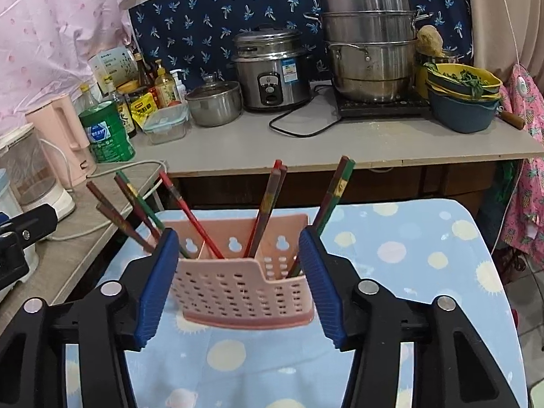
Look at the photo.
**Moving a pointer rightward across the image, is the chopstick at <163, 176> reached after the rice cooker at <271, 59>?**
no

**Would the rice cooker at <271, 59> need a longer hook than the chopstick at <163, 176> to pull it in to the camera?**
yes

